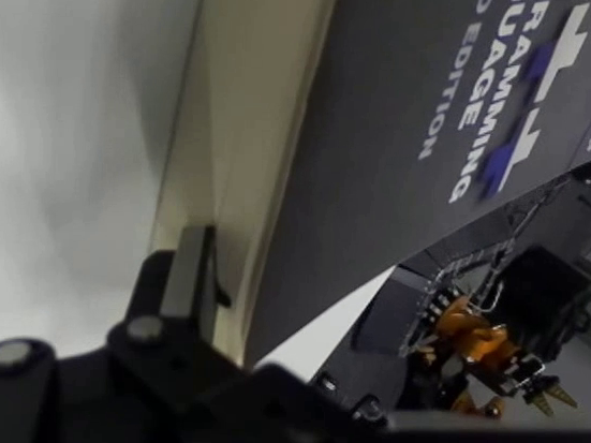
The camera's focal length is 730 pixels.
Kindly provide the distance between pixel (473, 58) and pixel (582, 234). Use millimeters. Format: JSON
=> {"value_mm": 3517}
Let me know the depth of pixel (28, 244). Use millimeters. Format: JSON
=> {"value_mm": 136}
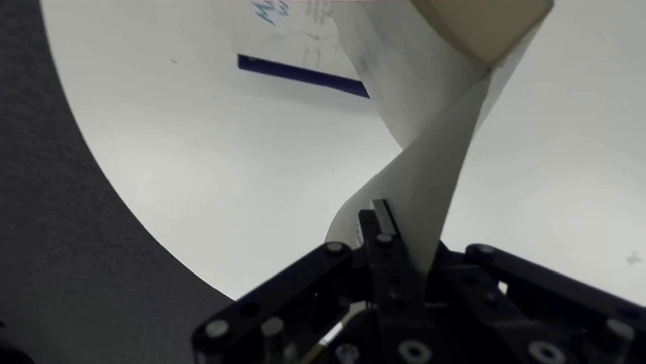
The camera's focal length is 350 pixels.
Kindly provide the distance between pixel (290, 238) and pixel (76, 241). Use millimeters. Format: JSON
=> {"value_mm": 1922}
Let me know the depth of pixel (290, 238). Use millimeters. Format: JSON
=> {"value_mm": 727}
